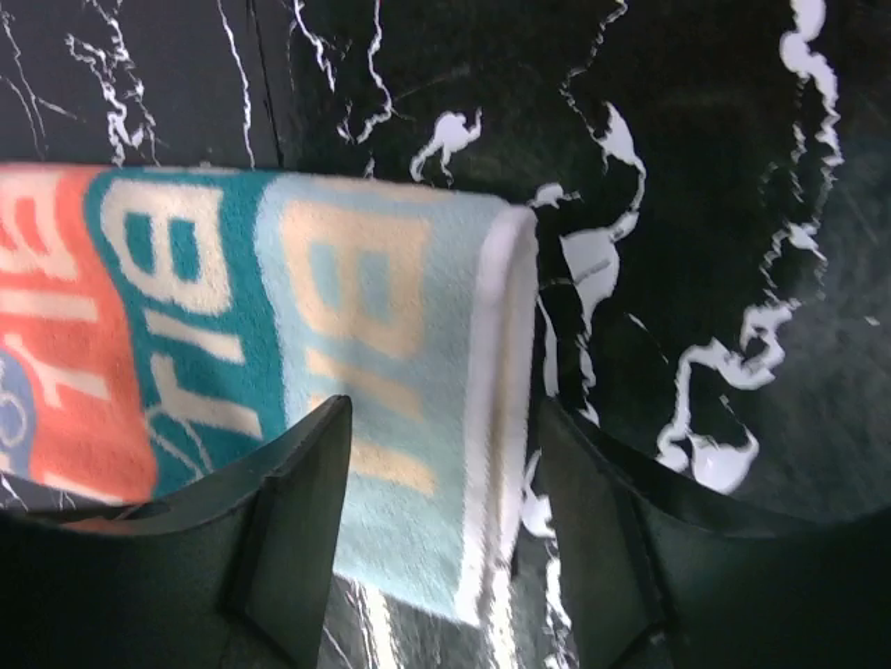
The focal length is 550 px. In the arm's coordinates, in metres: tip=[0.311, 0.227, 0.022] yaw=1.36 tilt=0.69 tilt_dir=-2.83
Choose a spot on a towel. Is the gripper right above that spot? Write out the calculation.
Towel: pixel (187, 307)
Going straight down, the gripper lands at: (444, 411)
Error right in the picture ≈ -0.078 m
Error up in the picture ≈ 0.025 m
Picture right, in the arm's axes = (cos(yaw), sin(yaw)) = (cos(1.36), sin(1.36)) = (0.209, 0.978)
Picture up, in the arm's axes = (-sin(yaw), cos(yaw)) = (-0.978, 0.209)
Move = error right × picture right + error up × picture up = -0.078 × (0.209, 0.978) + 0.025 × (-0.978, 0.209) = (-0.041, -0.071) m
Goal = tip + move = (0.311, 0.227) + (-0.041, -0.071) = (0.270, 0.156) m
Length of the move = √((-0.041)² + (-0.071)²) = 0.082 m
Lined up (within 0.02 m)? 0.082 ≥ 0.02, so no
